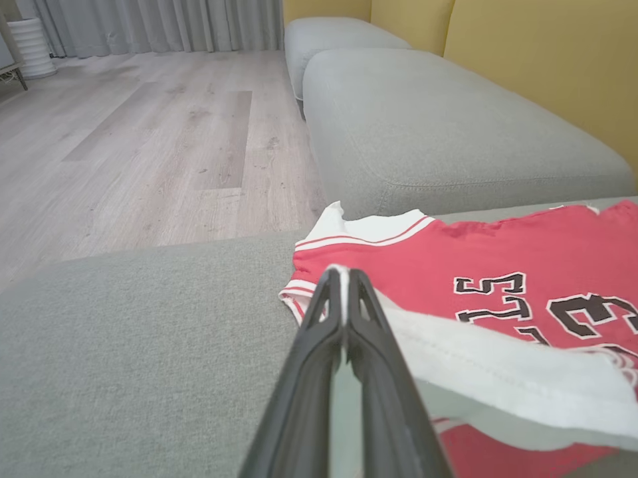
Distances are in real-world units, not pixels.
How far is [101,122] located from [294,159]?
42.76 inches

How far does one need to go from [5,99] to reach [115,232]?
1.885m

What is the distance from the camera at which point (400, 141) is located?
59.9cm

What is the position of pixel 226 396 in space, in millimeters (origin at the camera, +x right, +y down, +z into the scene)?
(-60, 103, 211)

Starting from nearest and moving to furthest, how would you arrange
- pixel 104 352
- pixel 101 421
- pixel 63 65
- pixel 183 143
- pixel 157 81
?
pixel 101 421 → pixel 104 352 → pixel 183 143 → pixel 157 81 → pixel 63 65

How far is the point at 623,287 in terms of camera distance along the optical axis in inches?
10.26

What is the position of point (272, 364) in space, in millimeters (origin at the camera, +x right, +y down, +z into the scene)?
(-32, 88, 226)

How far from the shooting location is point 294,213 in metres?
1.044

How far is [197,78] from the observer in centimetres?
235.3

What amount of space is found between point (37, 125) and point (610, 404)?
226.4 cm

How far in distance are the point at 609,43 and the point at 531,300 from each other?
2.555ft

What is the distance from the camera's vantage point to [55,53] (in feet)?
9.826

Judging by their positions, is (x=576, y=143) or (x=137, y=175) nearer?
(x=576, y=143)

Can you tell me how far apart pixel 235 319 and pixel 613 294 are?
0.322 meters

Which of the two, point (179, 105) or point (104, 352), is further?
point (179, 105)

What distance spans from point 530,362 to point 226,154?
1417 mm

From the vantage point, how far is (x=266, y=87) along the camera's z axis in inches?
84.73

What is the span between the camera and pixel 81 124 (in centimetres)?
168.0

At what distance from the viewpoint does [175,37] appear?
3079 millimetres

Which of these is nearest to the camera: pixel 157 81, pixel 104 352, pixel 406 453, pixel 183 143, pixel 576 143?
pixel 406 453

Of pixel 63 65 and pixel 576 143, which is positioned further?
pixel 63 65

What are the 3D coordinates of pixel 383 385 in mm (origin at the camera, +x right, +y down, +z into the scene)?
(13, 30, 64)

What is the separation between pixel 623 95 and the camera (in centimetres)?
63.0
